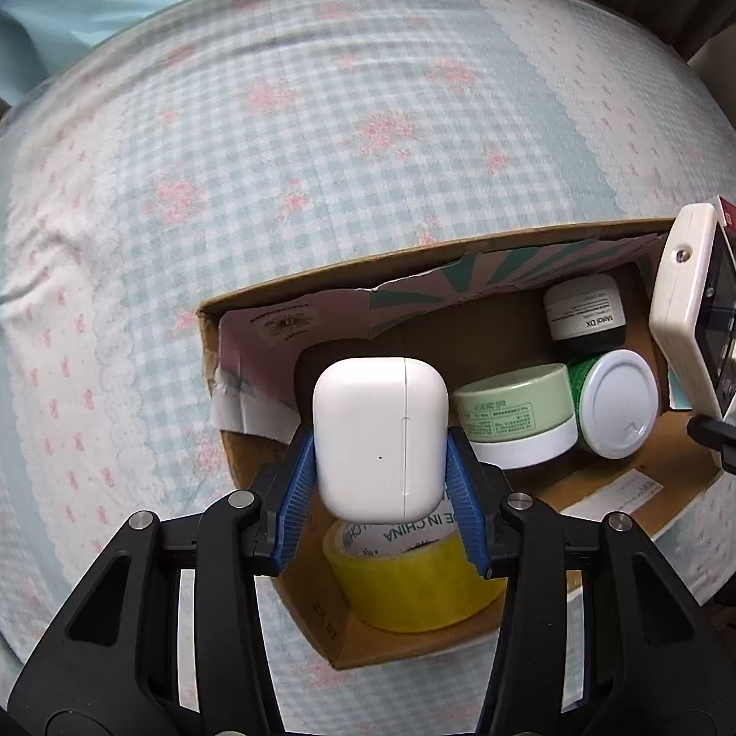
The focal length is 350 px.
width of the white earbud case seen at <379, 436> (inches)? 1.6 inches
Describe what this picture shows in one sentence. A black gripper with blue pads holds a white earbud case above an open cardboard box containing tape and small containers, on a checked floral cloth.
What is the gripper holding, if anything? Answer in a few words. A white earbud case
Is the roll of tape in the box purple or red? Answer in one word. Yellow
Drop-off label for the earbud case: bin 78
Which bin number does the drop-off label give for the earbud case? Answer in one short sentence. The label gives bin 78.
